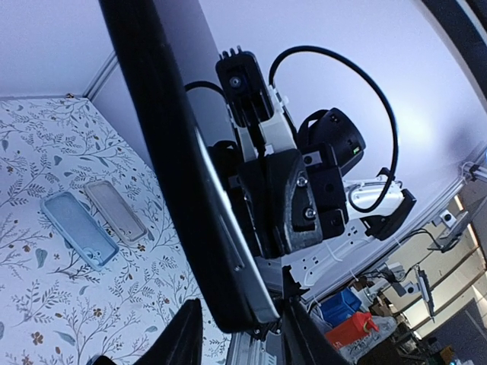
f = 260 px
Prompt: How far is the phone case at (x=88, y=239) beyond where the jaws currently end, along the gripper axis?
Response: 23.6 centimetres

Prompt: Compute the lateral displacement of the phone case at (x=88, y=239) from the center of the fingertips.
Response: 25.9 centimetres to the left

